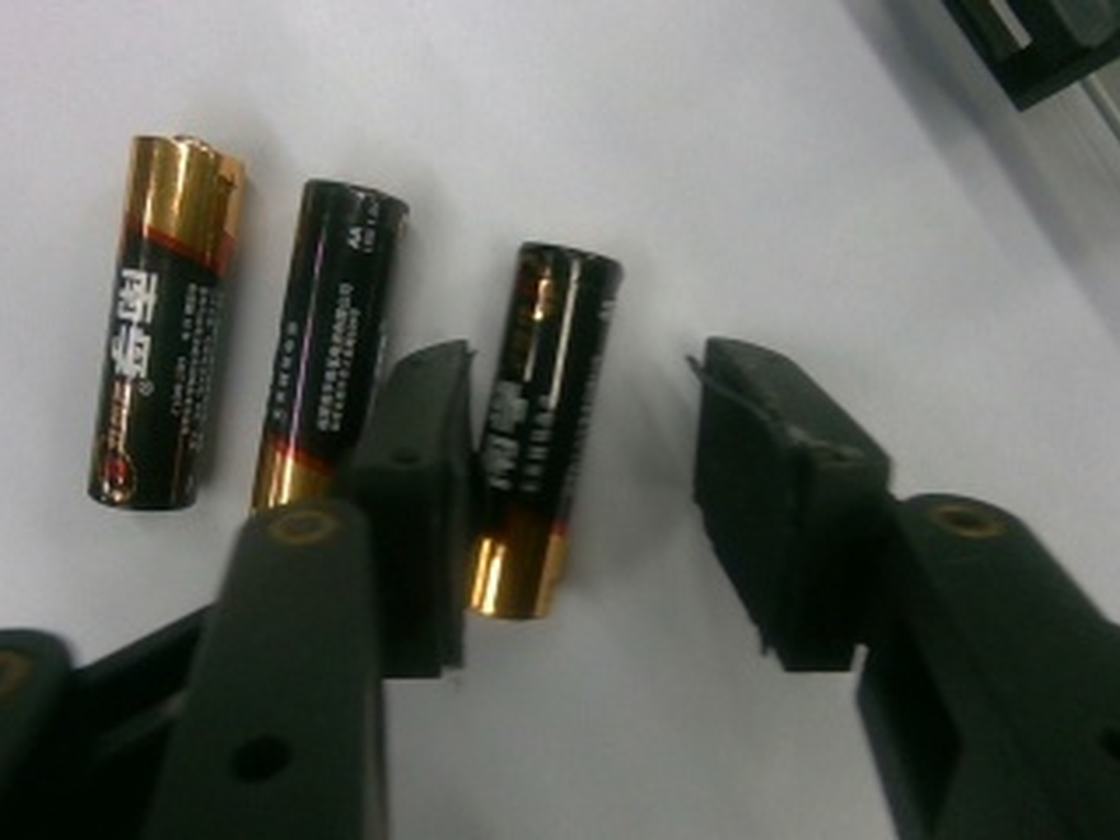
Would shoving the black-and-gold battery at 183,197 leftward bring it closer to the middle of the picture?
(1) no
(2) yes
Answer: (1)
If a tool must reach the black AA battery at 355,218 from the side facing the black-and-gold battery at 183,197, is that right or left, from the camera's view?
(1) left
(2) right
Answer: (1)
